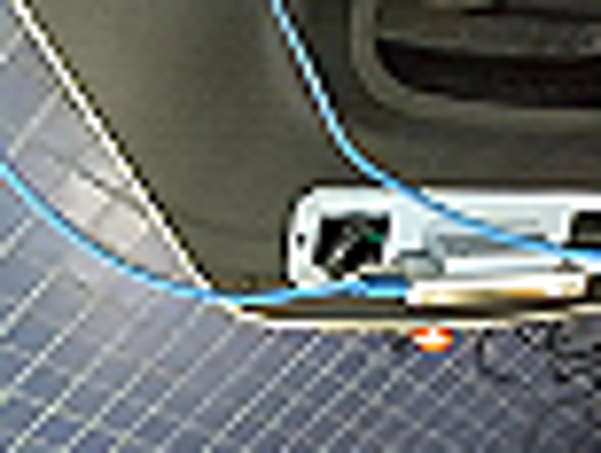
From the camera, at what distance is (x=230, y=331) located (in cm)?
78.7

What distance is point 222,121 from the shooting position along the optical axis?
1.063 feet

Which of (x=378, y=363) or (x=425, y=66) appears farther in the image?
(x=378, y=363)

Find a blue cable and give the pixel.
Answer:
[42,199]

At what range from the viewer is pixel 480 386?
96.7cm

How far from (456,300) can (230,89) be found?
0.170m

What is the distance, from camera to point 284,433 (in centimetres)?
89.1

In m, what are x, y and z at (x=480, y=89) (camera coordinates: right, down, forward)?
(0.088, -0.066, 0.346)

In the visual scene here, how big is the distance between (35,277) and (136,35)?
1.473 ft

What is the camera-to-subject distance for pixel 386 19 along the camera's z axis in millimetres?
363

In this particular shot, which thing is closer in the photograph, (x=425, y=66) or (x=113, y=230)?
(x=425, y=66)

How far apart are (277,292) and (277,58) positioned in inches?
4.25

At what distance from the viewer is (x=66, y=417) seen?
0.771m

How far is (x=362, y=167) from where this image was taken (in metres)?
0.341

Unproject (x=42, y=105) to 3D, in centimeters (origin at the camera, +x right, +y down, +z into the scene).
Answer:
(-22.0, -10.2, 61.9)

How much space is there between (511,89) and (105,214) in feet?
1.447

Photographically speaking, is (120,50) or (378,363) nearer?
(120,50)

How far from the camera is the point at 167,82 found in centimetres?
31.0
